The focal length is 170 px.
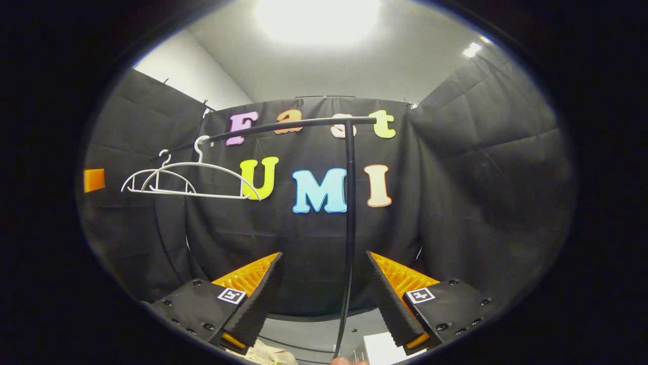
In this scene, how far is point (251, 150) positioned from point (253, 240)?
77.0 cm

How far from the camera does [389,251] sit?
3.225ft

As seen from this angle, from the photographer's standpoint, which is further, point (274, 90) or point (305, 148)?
point (274, 90)

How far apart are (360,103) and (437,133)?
68.6 centimetres

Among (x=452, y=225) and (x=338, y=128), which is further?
(x=338, y=128)

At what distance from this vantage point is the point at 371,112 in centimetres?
114.2

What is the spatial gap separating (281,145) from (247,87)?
2191mm

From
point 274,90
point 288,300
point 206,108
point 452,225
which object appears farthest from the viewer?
point 274,90

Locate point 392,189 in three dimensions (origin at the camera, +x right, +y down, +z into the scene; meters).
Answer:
(0.454, 0.026, 1.024)

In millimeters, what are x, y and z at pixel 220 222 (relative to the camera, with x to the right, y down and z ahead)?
(-803, 314, 1041)

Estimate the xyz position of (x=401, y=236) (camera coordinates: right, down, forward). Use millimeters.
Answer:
(524, 394, 981)

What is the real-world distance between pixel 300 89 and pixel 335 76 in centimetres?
70.6

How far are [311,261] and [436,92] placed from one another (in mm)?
1552

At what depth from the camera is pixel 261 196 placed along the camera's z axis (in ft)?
3.520

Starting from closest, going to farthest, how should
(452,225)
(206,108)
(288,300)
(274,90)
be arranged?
(452,225)
(288,300)
(206,108)
(274,90)

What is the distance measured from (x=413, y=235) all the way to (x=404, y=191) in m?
0.362

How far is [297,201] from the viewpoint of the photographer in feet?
3.396

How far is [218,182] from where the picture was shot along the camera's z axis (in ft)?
3.680

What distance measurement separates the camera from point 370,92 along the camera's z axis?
2130 mm

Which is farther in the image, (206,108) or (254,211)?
(206,108)

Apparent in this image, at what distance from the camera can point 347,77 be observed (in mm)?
1853

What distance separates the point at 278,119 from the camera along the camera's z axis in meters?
1.201

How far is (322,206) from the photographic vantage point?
103.0 centimetres
